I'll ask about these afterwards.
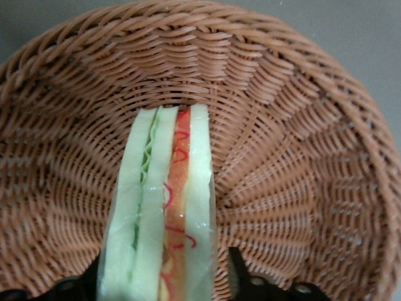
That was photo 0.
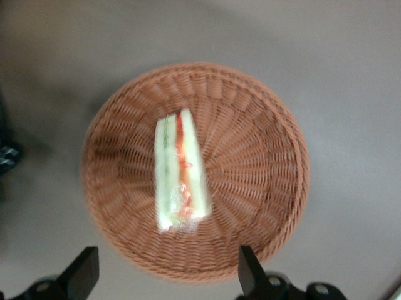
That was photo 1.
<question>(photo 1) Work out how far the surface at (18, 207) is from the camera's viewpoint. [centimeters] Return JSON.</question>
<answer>{"result_cm": 37.0}</answer>
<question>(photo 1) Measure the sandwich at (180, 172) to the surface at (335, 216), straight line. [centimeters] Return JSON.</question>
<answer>{"result_cm": 25.4}</answer>
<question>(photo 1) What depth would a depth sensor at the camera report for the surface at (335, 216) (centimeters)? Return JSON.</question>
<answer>{"result_cm": 36.4}</answer>
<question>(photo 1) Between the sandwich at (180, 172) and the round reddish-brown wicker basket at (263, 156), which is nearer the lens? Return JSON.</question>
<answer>{"result": "sandwich"}</answer>
